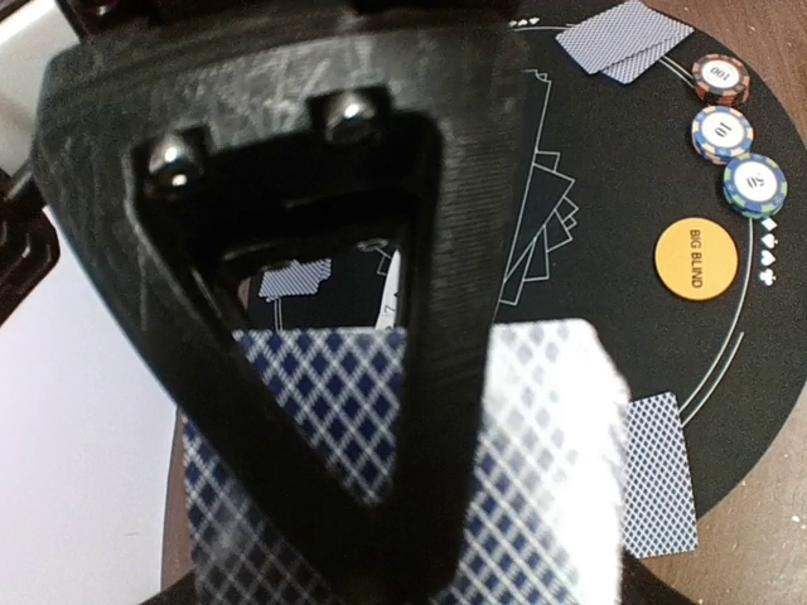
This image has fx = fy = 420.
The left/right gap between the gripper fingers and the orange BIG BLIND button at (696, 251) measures sixteen centimetres right.
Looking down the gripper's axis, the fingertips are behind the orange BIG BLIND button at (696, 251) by fourteen centimetres.
